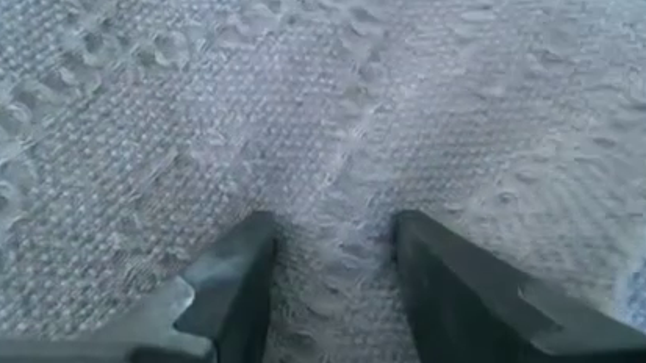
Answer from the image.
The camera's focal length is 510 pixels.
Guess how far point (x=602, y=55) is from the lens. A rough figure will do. 0.13 m
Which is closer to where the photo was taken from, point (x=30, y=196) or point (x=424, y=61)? point (x=30, y=196)
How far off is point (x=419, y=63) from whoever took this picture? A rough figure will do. 0.12 m
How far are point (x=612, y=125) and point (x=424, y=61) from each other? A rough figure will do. 0.05 m
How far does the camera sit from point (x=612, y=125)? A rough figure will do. 0.12 m
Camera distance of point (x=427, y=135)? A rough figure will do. 0.12 m
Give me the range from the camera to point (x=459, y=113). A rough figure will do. 0.12 m
